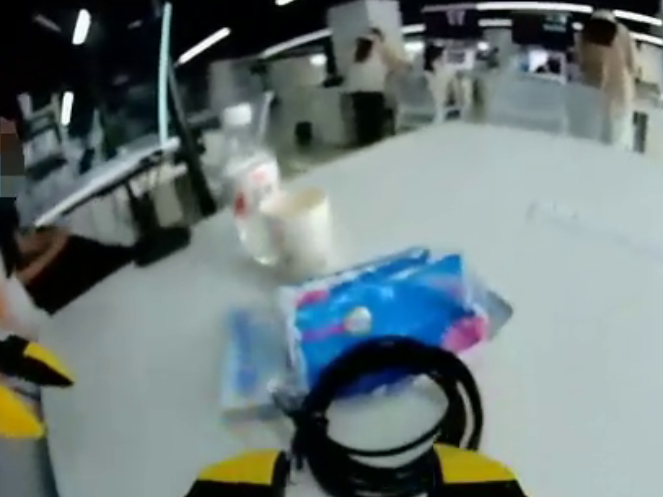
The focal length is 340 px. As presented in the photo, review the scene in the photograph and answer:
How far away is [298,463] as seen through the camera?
0.16 metres

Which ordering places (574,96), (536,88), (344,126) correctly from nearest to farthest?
(574,96) → (536,88) → (344,126)

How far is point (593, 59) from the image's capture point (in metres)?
1.65

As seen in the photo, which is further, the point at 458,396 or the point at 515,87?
the point at 515,87

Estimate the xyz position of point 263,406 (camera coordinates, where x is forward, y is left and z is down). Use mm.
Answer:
(200, 44, 99)

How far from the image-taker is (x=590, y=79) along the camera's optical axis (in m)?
1.75

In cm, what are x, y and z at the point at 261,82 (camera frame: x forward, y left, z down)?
(379.4, 84.5, -203.1)

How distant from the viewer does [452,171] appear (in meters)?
0.56

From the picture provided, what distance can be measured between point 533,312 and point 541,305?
0.01 m

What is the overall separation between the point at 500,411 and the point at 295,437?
4.78 inches

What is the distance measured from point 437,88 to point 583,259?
2742 millimetres

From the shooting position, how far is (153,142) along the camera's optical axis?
1.583 feet

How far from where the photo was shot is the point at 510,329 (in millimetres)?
227

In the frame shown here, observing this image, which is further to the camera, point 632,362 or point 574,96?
point 574,96

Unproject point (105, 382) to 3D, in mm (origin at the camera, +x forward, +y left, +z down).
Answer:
(256, 215, 116)

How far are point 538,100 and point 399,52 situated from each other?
2.78 m

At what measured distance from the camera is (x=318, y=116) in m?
3.77

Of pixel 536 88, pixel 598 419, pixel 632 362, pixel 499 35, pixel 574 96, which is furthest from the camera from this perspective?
pixel 499 35

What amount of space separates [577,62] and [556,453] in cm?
339.4

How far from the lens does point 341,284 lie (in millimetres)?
262

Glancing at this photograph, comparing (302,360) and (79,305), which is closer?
(302,360)

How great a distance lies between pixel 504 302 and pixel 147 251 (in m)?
0.46

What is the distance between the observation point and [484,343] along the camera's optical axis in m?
0.22
